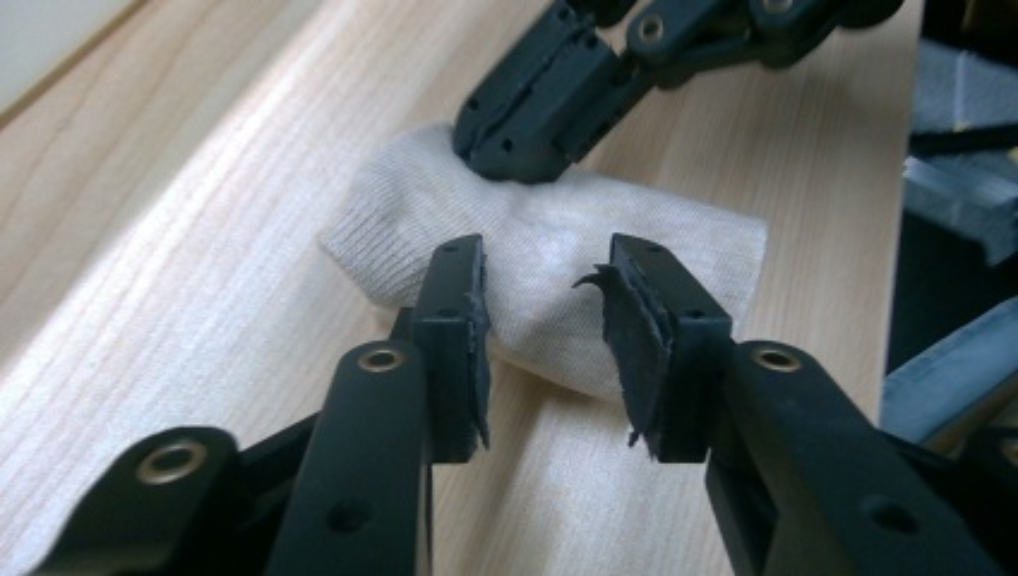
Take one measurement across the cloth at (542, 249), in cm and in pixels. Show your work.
Real size ≈ 4.3 cm
Edges: (509, 360), (565, 173)
Size in the image = √((565 - 509)² + (360 - 173)²) = 195 px
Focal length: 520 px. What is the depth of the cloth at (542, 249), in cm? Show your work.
Distance from the camera = focal length × real size / size in the image = 520 × 4.3 / 195 = 11.5 cm
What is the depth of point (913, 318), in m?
0.245
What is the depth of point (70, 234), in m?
0.126
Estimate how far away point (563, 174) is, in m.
0.117
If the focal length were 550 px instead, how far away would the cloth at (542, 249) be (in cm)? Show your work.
Distance from the camera = focal length × real size / size in the image = 550 × 4.3 / 195 = 12.1 cm
